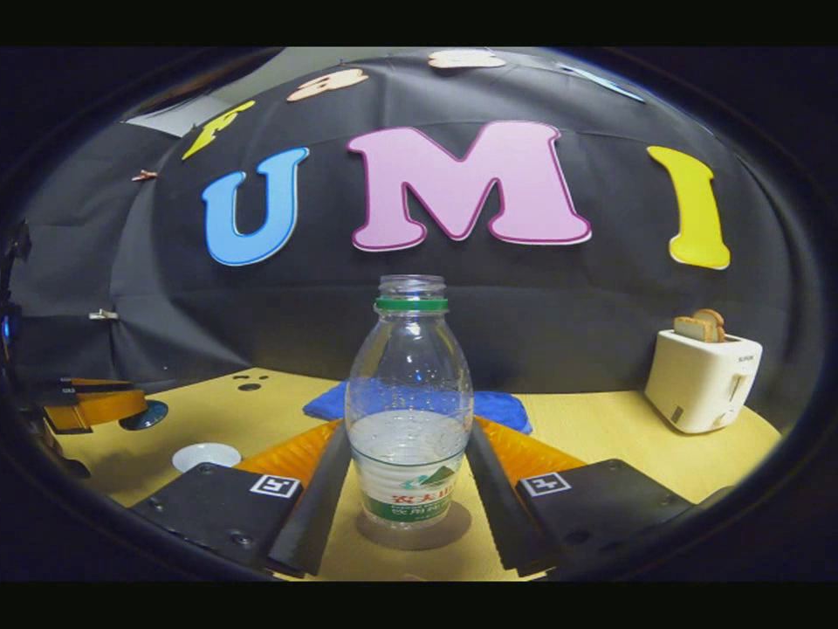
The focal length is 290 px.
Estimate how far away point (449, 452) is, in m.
0.118
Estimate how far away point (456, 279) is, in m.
0.528
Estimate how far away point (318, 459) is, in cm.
10.5
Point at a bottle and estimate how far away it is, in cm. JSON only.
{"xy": [408, 411], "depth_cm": 11.5}
